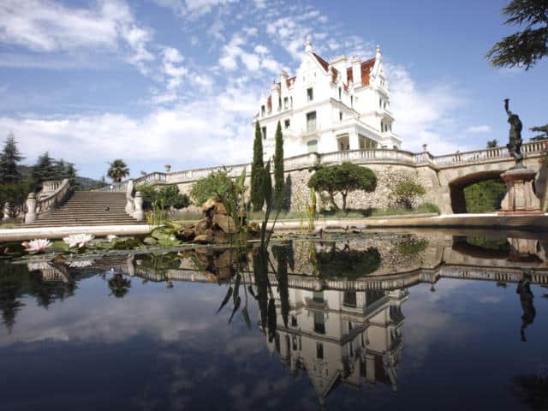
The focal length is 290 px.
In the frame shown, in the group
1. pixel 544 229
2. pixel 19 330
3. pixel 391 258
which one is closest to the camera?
pixel 19 330

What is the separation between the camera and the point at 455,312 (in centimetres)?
166

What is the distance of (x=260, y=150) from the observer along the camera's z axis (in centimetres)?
2208

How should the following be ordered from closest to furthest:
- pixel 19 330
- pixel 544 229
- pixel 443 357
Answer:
pixel 443 357 → pixel 19 330 → pixel 544 229

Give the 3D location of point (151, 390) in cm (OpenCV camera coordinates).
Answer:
(-41, 61, 96)

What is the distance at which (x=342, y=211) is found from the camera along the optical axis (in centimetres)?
1819

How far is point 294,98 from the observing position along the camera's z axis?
2908 cm

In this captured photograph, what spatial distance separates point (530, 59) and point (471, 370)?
46.9 ft

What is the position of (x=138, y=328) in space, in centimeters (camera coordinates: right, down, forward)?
(-74, 67, 157)

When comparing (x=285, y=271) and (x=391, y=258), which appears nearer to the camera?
(x=285, y=271)

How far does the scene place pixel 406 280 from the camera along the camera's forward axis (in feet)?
8.28

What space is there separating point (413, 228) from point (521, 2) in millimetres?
8885

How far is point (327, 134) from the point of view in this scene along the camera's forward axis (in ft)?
88.1

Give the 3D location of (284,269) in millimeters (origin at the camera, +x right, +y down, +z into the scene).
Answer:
(121, 721, 3271)

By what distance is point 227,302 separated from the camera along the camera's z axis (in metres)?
2.03

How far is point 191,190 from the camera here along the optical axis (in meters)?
23.6

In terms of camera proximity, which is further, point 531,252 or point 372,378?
point 531,252

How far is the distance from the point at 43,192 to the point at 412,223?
65.9ft

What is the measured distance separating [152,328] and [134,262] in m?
3.00

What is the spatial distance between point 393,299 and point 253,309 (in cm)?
95

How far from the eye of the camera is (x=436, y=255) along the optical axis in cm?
405

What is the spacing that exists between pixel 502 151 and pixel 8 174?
157ft

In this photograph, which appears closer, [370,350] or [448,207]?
[370,350]
